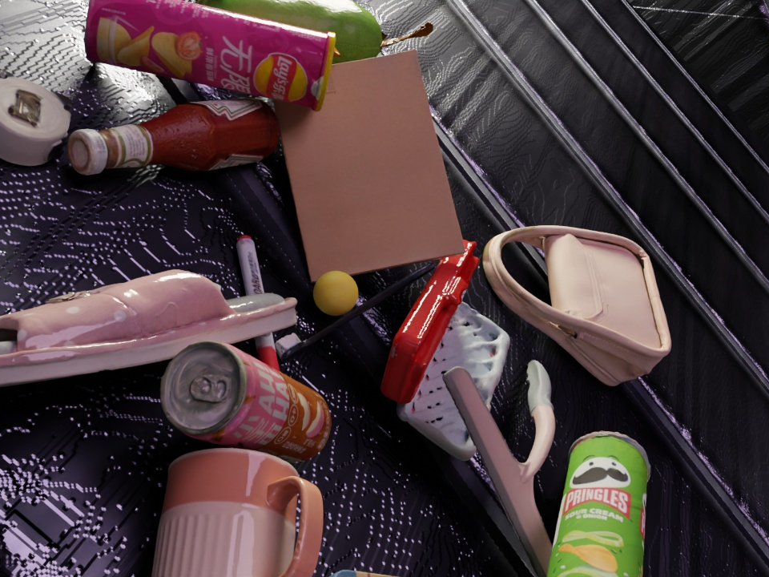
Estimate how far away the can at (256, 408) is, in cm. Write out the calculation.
Endpoints: (162, 377), (331, 427)
Real size ≈ 11.6 cm
Size in the image = √((331 - 162)² + (427 - 377)²) = 176 px
Focal length ≈ 740 px
Distance from the camera = focal length × real size / size in the image = 740 × 11.6 / 176 = 48.8 cm
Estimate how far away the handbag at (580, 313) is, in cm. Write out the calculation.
Endpoints: (510, 229), (667, 355)
Real size ≈ 24.7 cm
Size in the image = √((667 - 510)² + (355 - 229)²) = 201 px
Distance from the camera = focal length × real size / size in the image = 740 × 24.7 / 201 = 90.9 cm
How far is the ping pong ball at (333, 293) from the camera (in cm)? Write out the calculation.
Endpoints: (335, 270), (335, 316)
Real size ≈ 4.1 cm
Size in the image = 316 - 270 = 46 px
Distance from the camera = focal length × real size / size in the image = 740 × 4.1 / 46 = 66.0 cm
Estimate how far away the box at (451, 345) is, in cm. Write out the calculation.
Endpoints: (475, 244), (413, 427)
Real size ≈ 18.1 cm
Size in the image = √((475 - 413)² + (427 - 244)²) = 193 px
Distance from the camera = focal length × real size / size in the image = 740 × 18.1 / 193 = 69.4 cm
